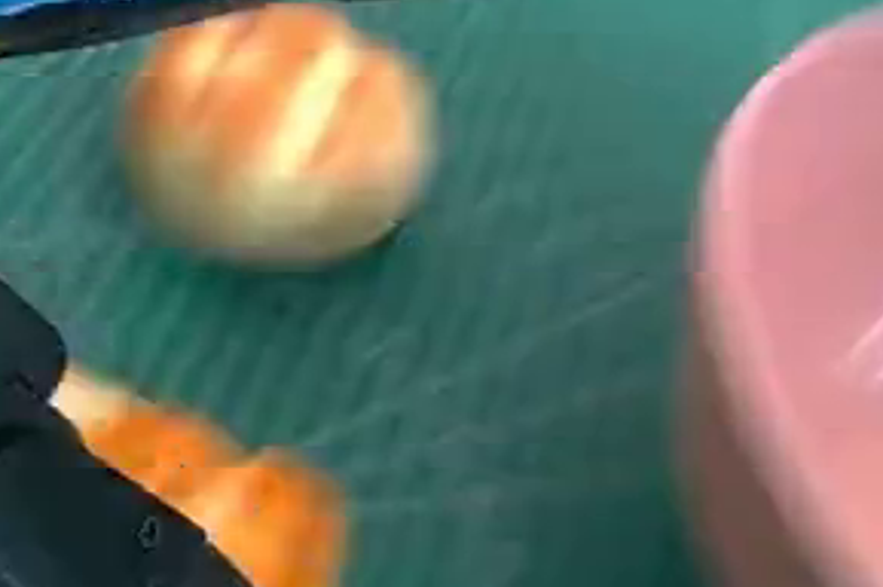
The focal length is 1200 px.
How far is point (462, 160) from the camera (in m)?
0.35
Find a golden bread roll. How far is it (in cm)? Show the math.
Pixel: (273, 129)
Opposite edges: (123, 136), (432, 136)
Apparent span = 432 - 123 = 309 px
Actual span ≈ 8.2 cm
Distance = focal length * actual span / apparent span = 1200 * 8.2 / 309 = 31.8 cm
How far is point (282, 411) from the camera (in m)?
0.29
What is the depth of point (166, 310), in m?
0.30
